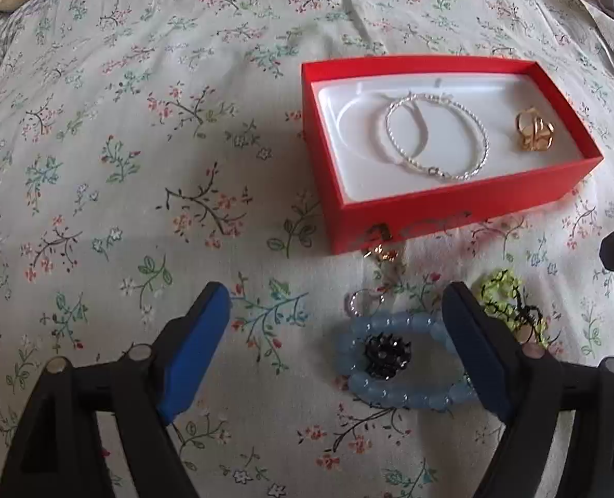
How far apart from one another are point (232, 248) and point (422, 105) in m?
0.139

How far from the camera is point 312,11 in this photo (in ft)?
0.909

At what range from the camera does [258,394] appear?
0.151 meters

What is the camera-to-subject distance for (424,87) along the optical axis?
16.7 centimetres

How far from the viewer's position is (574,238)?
17.4 centimetres

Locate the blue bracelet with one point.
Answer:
(404,398)

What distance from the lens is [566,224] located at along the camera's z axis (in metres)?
0.173

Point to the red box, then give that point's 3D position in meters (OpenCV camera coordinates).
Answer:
(452, 199), at (0.066, -0.021, 0.134)

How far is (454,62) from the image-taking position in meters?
0.159

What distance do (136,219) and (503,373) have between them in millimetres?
193

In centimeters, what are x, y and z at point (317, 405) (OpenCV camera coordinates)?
(0.4, 8.1, 15.0)

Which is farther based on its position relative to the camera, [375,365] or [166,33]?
[166,33]

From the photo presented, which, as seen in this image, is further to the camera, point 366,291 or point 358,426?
point 366,291

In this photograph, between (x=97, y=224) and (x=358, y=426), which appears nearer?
(x=358, y=426)

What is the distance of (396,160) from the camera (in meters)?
0.155

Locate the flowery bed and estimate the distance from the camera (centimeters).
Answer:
[140, 126], 20.3 centimeters

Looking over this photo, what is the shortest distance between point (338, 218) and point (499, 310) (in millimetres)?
106

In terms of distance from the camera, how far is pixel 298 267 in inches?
6.83

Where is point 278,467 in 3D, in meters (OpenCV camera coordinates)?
(-0.017, 0.112, 0.134)

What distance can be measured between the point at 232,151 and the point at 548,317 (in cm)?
22.9
